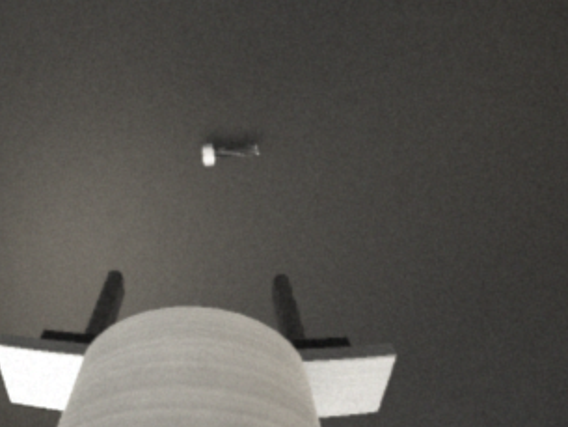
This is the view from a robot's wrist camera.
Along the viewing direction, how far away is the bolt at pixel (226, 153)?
22.7 centimetres or so.

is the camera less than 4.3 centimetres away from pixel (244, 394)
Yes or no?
No.

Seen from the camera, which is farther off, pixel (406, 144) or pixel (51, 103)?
I think pixel (406, 144).

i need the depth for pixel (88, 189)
23.0 centimetres or so.

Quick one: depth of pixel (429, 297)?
Somewhere near 30.3 centimetres.

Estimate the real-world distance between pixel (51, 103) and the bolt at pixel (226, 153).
9.8 centimetres

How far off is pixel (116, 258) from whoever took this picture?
Depth: 25.0 centimetres.

